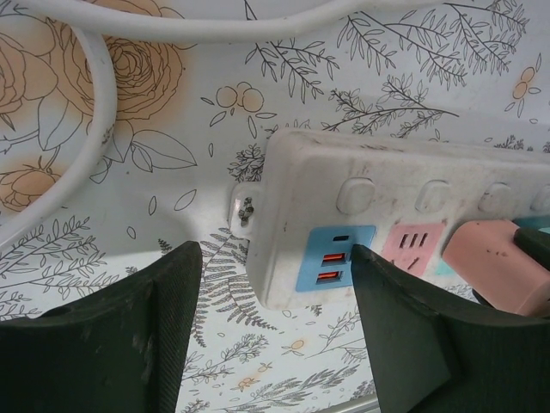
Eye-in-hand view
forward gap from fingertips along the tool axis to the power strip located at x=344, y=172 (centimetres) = 1.1
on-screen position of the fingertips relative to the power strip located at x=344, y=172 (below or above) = below
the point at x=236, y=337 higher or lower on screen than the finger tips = lower
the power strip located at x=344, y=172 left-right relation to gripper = right
